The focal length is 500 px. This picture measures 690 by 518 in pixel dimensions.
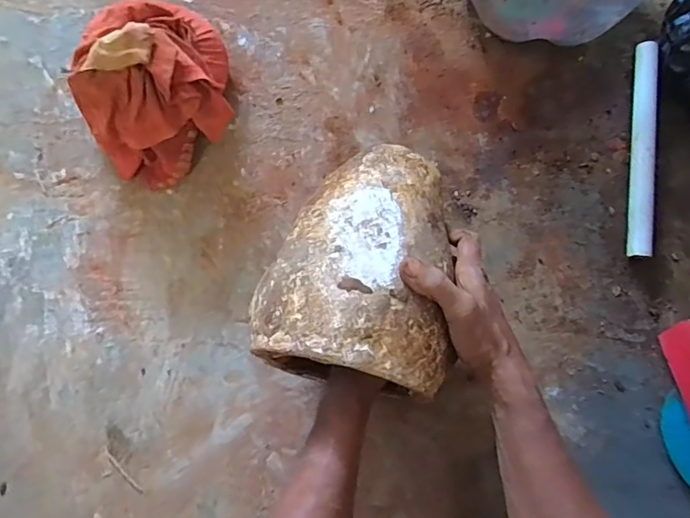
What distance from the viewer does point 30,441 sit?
23.06 inches

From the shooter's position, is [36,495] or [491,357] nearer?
[491,357]

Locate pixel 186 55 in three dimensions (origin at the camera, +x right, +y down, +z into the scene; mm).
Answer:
(-167, -217, 534)

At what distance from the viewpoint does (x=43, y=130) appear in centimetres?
64.3

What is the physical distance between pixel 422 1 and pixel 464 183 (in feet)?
0.81

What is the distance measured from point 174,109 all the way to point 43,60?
0.775 ft

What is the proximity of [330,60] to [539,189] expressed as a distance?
11.97 inches

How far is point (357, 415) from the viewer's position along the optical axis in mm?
434

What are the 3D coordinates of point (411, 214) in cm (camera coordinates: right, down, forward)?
(6.0, -4.1, 44.4)

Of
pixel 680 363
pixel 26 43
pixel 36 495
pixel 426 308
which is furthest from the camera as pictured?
pixel 26 43

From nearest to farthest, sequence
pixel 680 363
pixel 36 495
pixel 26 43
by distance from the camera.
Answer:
pixel 680 363
pixel 36 495
pixel 26 43

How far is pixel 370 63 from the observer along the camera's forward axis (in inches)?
24.22

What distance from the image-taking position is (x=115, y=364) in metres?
0.59

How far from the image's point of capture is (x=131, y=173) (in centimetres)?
62.1

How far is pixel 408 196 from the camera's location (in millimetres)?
456

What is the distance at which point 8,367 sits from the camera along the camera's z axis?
1.964ft

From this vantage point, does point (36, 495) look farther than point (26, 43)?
No

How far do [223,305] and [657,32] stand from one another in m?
0.62

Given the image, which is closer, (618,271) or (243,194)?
(618,271)

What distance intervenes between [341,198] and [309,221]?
0.116 feet

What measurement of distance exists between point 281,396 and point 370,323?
0.711ft

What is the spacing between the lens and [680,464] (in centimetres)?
50.5

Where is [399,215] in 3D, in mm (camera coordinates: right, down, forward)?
(49, -40, 440)
